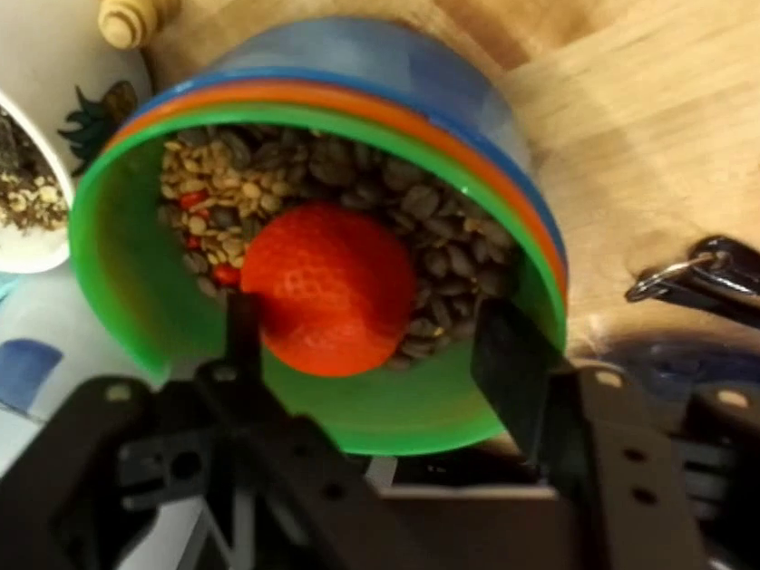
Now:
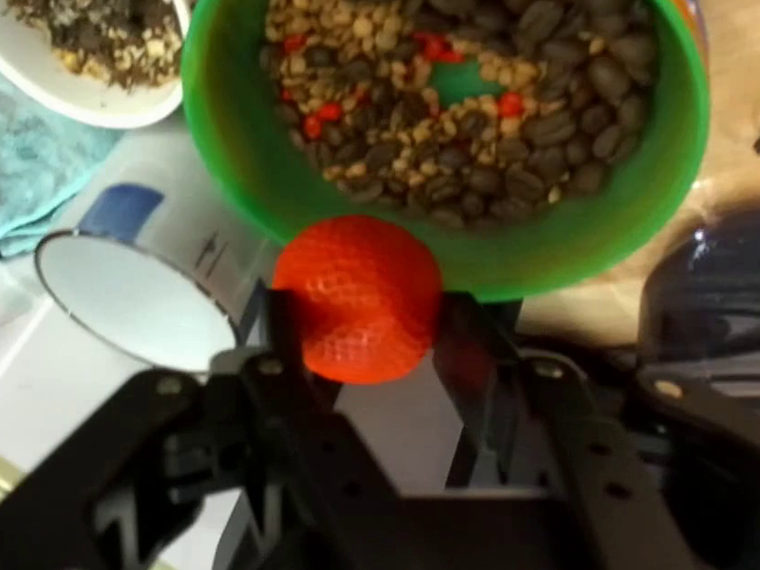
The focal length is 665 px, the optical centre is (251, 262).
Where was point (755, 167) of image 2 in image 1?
[631, 307]
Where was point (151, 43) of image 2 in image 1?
[44, 189]
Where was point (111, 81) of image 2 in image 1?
[6, 220]
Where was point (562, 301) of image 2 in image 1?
hidden
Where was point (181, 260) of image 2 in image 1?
hidden
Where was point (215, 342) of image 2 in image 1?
hidden
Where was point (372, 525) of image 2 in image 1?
on the gripper
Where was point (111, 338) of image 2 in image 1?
hidden
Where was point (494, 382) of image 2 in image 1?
on the gripper
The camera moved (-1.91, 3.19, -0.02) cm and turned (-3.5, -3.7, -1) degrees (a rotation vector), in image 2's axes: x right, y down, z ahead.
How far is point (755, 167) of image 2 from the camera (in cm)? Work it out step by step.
In image 1: (631, 307)
Lens distortion: small
Corrected for the turn = (631, 307) rotated by (3.5, 3.7, 1) degrees = (689, 275)
Disparity in y = 275 - 167 = 108 px
Pixels from centre = 275 - 262 = 13 px
Depth = (focal length * move down - pixels from centre * move ahead) / disparity = (665 * 3.19 - 13 * (-0.02)) / 108 = (2121.35 - (-0.26)) / 108 = 2121.61 / 108 = 19.6 cm
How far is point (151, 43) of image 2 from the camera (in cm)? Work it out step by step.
In image 1: (44, 189)
Lens distortion: small
Corrected for the turn = (44, 189) rotated by (3.5, 3.7, 1) degrees = (90, 146)
Disparity in y = 146 - 43 = 103 px
Pixels from centre = 146 - 262 = -116 px
Depth = (focal length * move down - pixels from centre * move ahead) / disparity = (665 * 3.19 - (-116) * (-0.02)) / 103 = (2121.35 - 2.32) / 103 = 2119.03 / 103 = 20.6 cm
